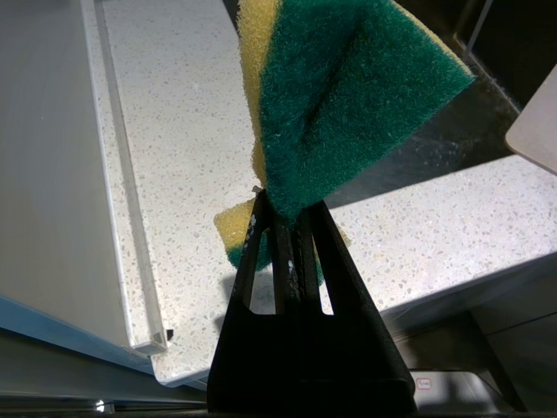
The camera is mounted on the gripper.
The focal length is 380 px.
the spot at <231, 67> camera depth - 0.455 m
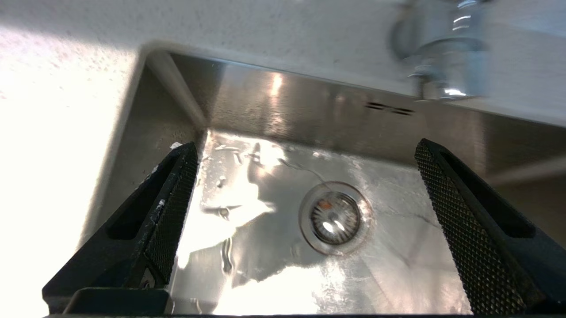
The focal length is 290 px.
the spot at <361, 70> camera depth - 0.320 m
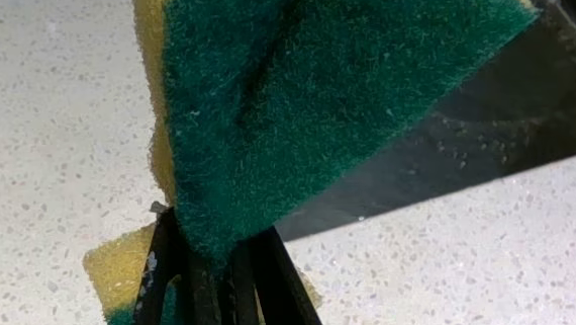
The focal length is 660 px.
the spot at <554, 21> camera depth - 0.828 m
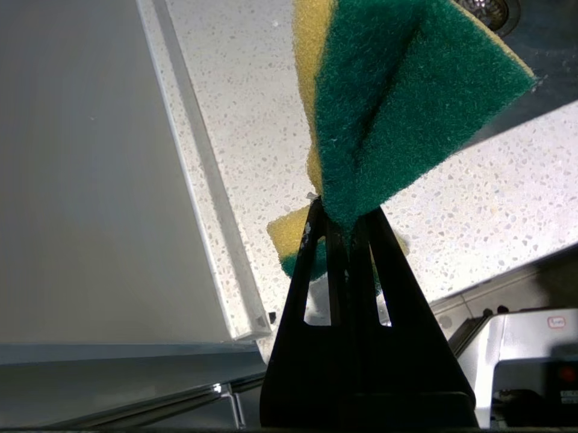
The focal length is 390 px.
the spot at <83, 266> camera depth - 0.154 m
